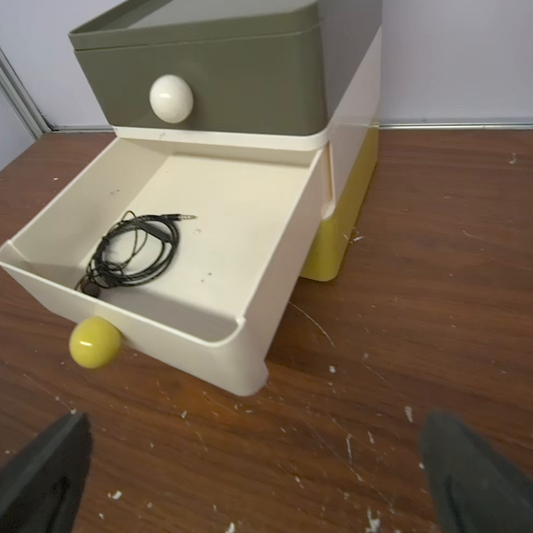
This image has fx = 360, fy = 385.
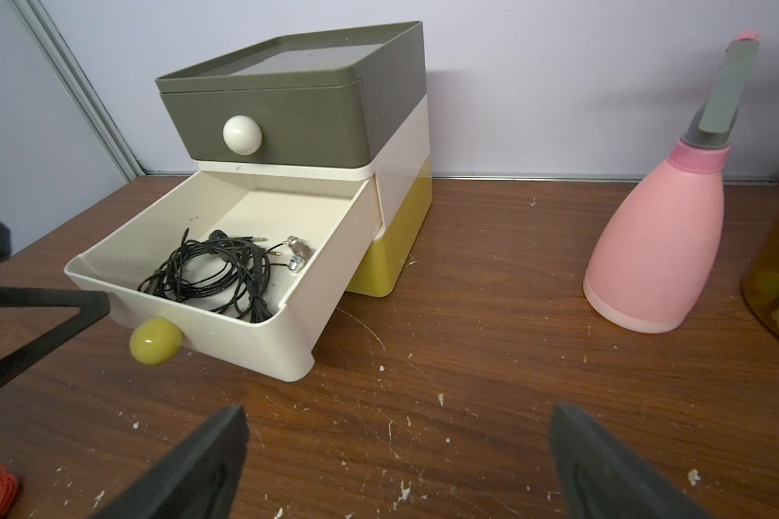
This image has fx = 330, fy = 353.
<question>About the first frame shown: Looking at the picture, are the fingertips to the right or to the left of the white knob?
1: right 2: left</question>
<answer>1</answer>
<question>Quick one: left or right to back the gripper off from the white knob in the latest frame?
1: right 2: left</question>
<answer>1</answer>
